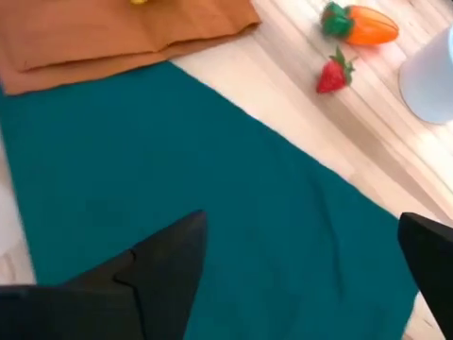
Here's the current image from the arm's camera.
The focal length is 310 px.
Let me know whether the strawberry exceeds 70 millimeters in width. no
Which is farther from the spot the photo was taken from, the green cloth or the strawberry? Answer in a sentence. That's the strawberry.
